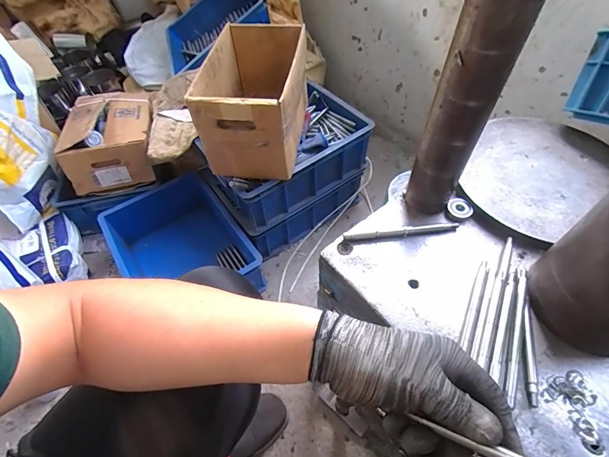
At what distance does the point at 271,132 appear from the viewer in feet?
2.177

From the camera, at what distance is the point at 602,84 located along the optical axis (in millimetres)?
507

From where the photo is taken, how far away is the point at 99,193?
941mm

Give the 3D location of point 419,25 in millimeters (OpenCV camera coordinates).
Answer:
(339, -599, 995)

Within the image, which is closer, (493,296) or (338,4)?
(493,296)

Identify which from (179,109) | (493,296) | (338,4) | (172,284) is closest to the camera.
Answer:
(172,284)

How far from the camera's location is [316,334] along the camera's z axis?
28.1cm

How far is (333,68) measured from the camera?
1410 mm

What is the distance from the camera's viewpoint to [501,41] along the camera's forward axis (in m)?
0.303

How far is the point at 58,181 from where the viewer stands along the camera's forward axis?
974mm

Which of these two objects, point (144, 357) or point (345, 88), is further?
point (345, 88)

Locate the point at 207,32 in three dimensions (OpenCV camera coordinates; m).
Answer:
(-0.369, -0.745, 1.278)

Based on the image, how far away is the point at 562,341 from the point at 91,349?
0.490 meters

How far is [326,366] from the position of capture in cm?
27.8

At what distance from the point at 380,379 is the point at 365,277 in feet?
0.672

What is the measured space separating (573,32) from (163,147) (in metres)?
0.986

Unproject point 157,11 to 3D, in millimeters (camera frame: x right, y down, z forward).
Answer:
(-644, -955, 1479)

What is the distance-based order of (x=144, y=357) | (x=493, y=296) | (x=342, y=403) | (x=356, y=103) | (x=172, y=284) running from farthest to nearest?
(x=356, y=103), (x=342, y=403), (x=493, y=296), (x=172, y=284), (x=144, y=357)

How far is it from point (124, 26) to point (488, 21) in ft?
5.531

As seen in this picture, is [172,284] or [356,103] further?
[356,103]

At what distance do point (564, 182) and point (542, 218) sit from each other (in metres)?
0.089

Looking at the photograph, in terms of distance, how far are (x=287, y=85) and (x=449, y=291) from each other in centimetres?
45.2

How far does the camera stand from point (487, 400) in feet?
0.828
